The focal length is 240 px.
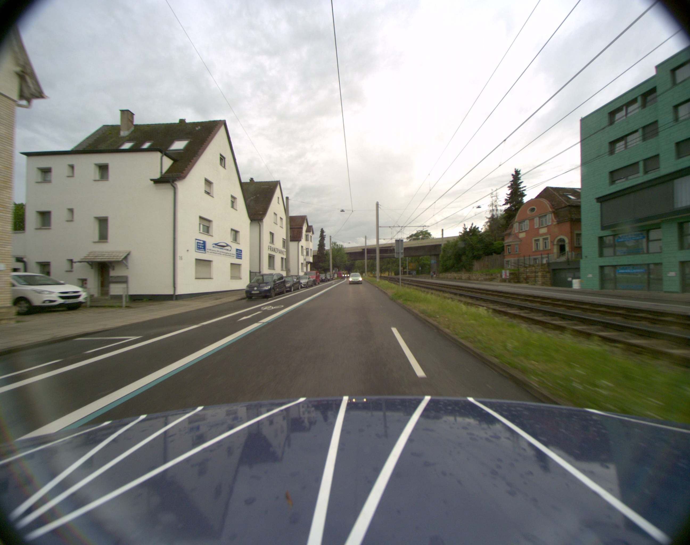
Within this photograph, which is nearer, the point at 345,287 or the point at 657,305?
the point at 657,305

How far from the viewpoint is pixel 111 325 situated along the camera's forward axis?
8.63m

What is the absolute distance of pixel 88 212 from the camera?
48.8 feet

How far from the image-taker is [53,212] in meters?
15.0

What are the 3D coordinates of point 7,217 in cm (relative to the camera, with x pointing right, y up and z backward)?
(-1066, 182, -761)

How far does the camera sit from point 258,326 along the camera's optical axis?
791 centimetres

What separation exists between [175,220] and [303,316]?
10960 mm

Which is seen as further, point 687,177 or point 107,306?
point 687,177

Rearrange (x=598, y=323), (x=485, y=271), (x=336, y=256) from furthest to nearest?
(x=336, y=256) > (x=485, y=271) > (x=598, y=323)

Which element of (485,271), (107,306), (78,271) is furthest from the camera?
(485,271)

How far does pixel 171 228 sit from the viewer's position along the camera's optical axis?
14529 mm

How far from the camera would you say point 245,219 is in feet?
75.2

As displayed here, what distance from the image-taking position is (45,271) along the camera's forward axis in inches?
610

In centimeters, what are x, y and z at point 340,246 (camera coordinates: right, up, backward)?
(-141, 738, -6298)

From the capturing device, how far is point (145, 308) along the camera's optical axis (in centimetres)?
1233

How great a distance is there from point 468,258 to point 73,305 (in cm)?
4828

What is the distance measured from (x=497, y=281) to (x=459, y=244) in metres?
15.5

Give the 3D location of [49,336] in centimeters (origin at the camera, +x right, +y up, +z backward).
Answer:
(-854, -177, -696)

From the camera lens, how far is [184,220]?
15100mm

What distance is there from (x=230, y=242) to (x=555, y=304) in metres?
22.1

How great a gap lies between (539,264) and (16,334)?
140 ft

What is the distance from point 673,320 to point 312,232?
47141 mm

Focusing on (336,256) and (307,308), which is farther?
(336,256)
